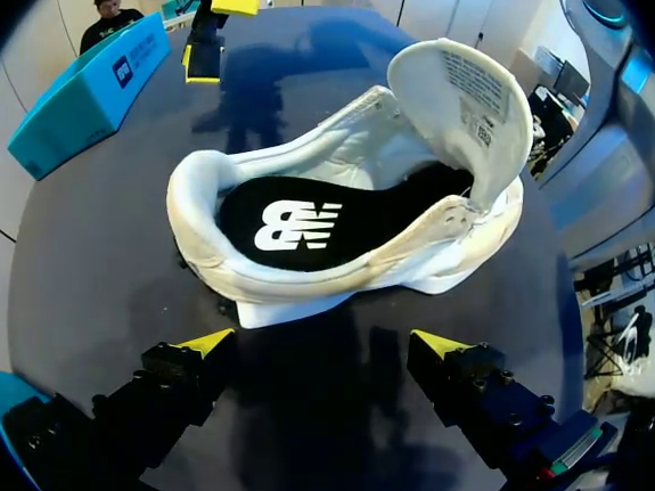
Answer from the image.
Q: What's the depth of point (255, 359) in this frame, in inches?
A: Approximately 6.3 inches.
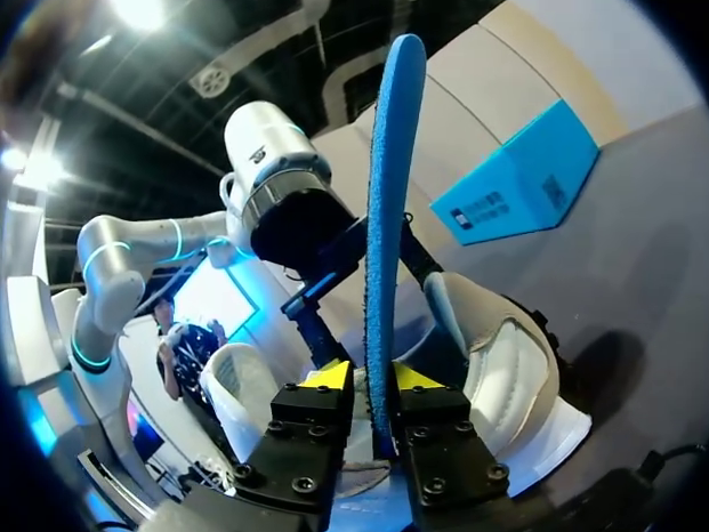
Q: What's the depth of the insole @ (393, 166) in this frame, in inches?
A: Approximately 2.6 inches.
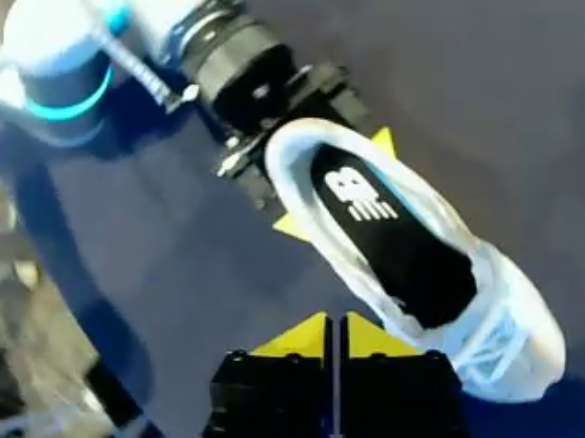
Q: What's the depth of point (343, 30) in this frame, in inches?
A: Approximately 14.1 inches.
